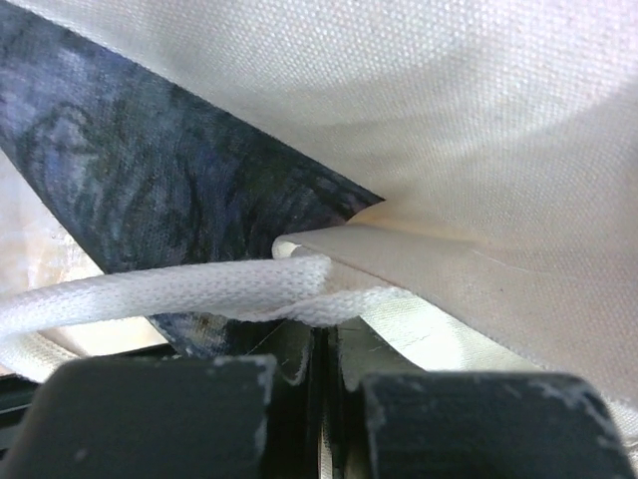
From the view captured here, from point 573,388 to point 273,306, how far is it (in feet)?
0.244

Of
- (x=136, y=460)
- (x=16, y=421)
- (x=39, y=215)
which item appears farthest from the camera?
(x=16, y=421)

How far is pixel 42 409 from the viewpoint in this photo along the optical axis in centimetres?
3.1

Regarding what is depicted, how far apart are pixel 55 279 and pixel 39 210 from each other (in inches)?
1.31

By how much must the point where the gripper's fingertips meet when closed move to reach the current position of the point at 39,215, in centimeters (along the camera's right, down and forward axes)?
(-12.2, -3.0, 1.5)

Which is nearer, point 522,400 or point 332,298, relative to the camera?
point 522,400

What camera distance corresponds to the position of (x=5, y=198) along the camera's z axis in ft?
0.512

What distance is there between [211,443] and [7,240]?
181mm

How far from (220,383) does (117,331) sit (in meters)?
0.196

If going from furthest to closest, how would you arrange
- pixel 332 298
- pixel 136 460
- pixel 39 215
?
1. pixel 39 215
2. pixel 332 298
3. pixel 136 460

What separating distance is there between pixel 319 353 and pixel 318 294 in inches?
0.67

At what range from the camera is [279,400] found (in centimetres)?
4.1

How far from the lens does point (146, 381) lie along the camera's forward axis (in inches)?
1.29

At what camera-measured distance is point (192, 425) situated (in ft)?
0.100

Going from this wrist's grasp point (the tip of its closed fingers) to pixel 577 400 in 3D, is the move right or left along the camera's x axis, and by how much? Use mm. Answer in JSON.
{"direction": "right", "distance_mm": 20}

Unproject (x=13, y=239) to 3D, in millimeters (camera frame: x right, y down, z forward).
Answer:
(-131, 0, 162)

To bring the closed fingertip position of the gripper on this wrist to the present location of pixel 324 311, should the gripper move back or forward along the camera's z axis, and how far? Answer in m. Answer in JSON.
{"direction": "back", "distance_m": 0.051}

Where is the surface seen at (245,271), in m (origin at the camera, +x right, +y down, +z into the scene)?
(-0.019, 0.008, 0.096)

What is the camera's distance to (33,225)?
16.4 cm

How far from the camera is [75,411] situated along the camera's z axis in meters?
0.031

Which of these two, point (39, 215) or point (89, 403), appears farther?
point (39, 215)

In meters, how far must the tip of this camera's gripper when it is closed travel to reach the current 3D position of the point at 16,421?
0.167

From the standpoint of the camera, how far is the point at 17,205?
159 mm

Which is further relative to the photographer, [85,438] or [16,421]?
[16,421]

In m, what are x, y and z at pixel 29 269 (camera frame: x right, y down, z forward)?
(-0.129, 0.013, 0.169)

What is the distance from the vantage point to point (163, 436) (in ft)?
0.098
